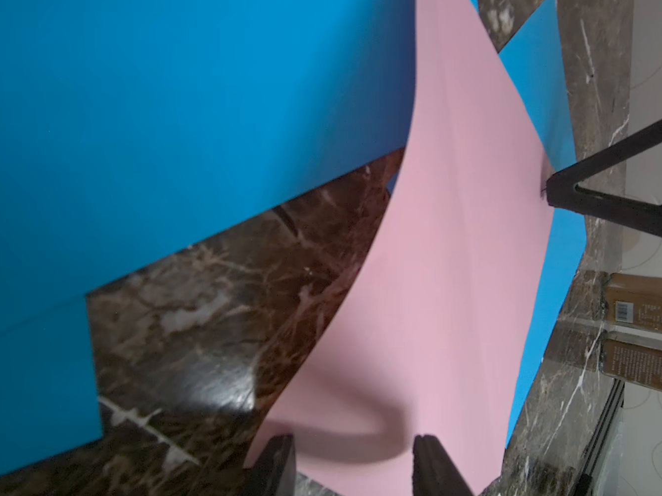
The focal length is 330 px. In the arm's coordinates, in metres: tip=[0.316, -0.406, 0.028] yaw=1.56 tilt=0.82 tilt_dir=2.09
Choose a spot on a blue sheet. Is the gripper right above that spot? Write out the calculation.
Blue sheet: at (109, 108)
Going straight down, the gripper lands at: (322, 430)
Offset right in the image ≈ -0.050 m
Offset up in the image ≈ 0.081 m
Image right, in the arm's axes = (cos(yaw), sin(yaw)) = (cos(1.56), sin(1.56)) = (0.011, 1.000)
Image up, in the arm's axes = (-sin(yaw), cos(yaw)) = (-1.000, 0.011)
Move = offset right * image right + offset up * image up = -0.050 * (0.011, 1.000) + 0.081 * (-1.000, 0.011) = (-0.082, -0.049) m
New position = tip + move = (0.316, -0.406) + (-0.082, -0.049) = (0.234, -0.455) m
Length of the move = sqrt((-0.082)^2 + (-0.049)^2) = 0.096 m
Lined up (within 0.02 m)? 0.096 >= 0.02, so no
